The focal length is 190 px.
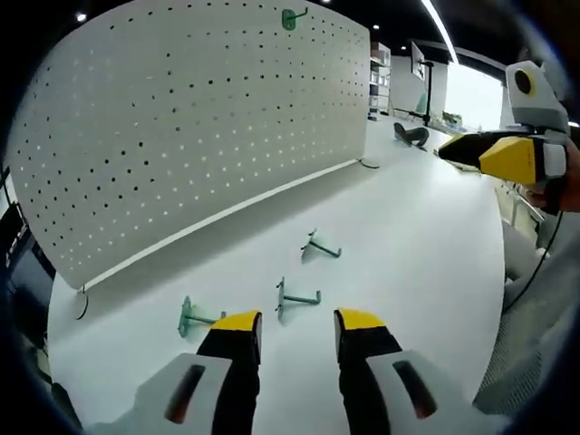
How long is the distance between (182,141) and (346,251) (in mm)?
253

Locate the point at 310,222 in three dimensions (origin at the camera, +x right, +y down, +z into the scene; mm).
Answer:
(23, 1, 280)

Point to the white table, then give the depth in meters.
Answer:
[417, 245], 0.233 meters

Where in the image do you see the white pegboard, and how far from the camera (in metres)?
[181, 135], 0.194 metres

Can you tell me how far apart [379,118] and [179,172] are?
157.6 centimetres

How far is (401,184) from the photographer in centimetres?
37.5

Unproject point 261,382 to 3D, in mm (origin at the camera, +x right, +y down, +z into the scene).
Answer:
(-28, 134, 117)

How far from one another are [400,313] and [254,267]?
17.1cm

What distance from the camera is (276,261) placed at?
22.4 cm

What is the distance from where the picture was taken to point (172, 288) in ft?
0.62

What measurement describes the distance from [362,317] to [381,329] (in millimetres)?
15

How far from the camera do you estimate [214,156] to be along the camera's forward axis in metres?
0.24

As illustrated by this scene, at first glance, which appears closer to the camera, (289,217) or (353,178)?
(289,217)

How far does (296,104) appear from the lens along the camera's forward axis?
0.911ft

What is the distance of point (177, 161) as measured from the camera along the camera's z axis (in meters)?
0.21

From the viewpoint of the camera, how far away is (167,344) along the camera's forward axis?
0.435ft

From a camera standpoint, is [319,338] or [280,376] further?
[319,338]

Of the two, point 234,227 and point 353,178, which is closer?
point 234,227

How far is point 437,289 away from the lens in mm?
173
